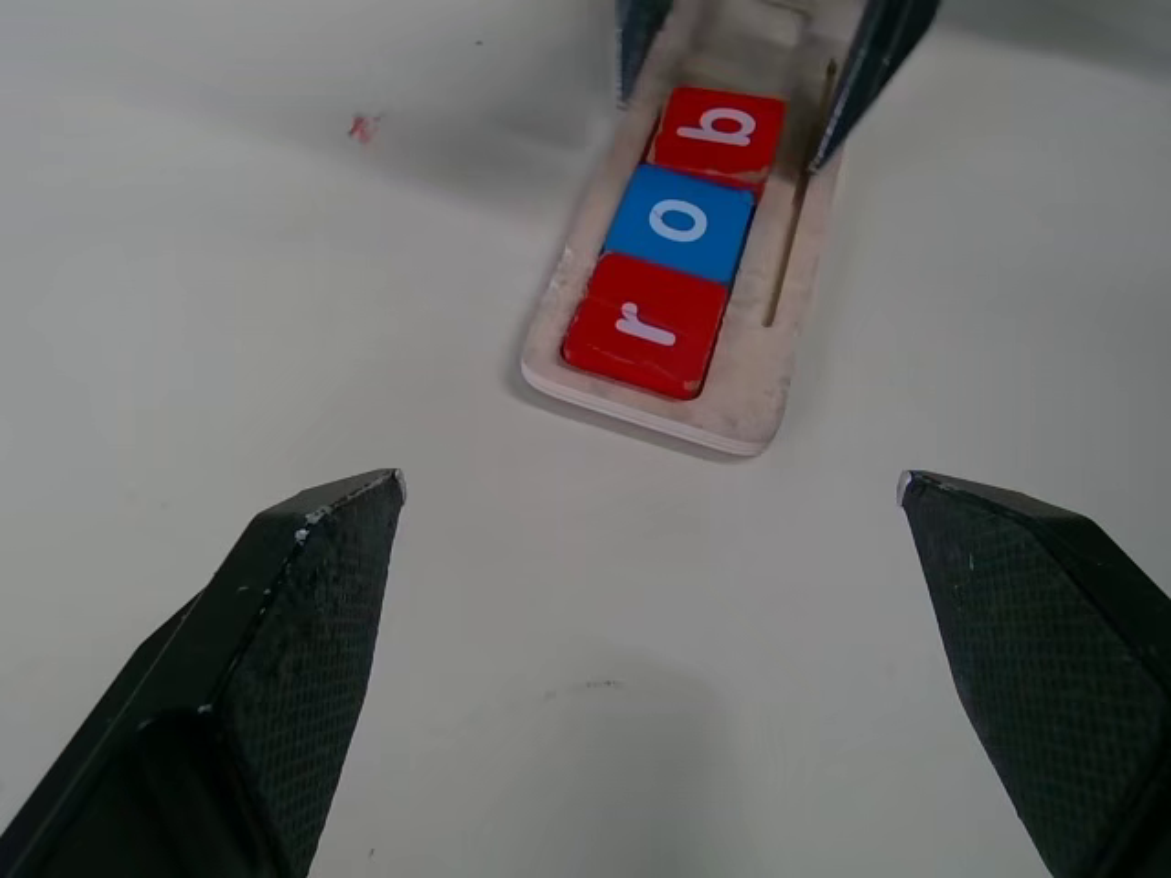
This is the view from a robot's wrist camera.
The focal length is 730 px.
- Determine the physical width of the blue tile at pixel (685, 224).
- 3.0 cm.
